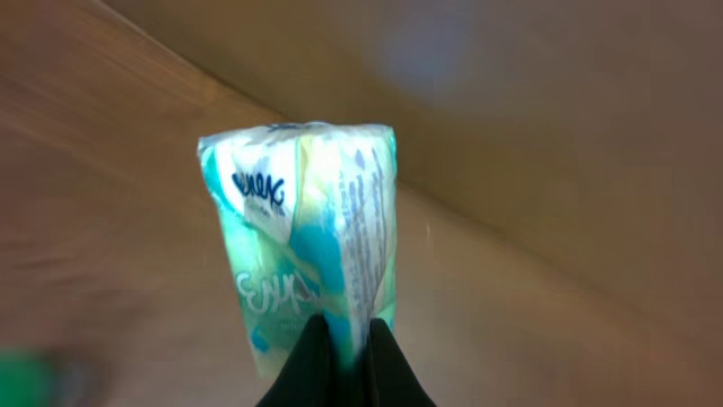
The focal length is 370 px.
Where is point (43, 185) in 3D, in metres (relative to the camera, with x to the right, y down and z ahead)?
(-0.299, -0.015, 0.344)

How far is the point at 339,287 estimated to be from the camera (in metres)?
0.080

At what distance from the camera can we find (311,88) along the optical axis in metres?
0.396

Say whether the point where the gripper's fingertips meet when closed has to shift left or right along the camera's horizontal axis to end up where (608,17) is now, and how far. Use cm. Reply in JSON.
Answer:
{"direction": "right", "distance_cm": 14.7}

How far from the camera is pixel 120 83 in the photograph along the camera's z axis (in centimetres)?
41.3

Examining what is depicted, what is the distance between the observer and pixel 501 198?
37.3 cm

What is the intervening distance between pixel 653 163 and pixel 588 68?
91 millimetres

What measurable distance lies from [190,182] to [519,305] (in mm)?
363

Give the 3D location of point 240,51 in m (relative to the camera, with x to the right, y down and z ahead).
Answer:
(-0.133, -0.169, 0.412)

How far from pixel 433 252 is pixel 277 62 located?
0.860ft

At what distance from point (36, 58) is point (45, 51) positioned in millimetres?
13

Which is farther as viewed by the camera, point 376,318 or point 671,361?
point 671,361

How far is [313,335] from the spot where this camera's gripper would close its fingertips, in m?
0.019

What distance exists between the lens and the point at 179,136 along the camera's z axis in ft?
1.298

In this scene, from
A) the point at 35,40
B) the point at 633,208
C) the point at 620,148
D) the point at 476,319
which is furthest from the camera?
the point at 35,40

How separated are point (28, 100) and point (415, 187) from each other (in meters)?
0.424

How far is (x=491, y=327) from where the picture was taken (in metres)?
0.365

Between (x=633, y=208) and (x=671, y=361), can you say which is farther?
(x=671, y=361)

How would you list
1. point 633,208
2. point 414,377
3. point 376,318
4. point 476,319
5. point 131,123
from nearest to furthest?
point 414,377 < point 376,318 < point 633,208 < point 476,319 < point 131,123

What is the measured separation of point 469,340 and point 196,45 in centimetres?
45.7

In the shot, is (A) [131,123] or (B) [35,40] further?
(B) [35,40]

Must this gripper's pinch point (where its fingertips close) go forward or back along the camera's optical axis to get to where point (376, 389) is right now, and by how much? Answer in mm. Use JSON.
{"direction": "back", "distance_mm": 35}

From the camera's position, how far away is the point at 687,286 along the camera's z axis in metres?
0.336

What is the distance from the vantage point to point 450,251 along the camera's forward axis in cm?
39.4

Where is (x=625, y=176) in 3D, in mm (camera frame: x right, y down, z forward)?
(209, -19, 285)

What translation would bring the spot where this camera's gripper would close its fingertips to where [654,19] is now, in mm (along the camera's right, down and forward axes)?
(166, -137, 109)

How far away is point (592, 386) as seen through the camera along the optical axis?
357mm
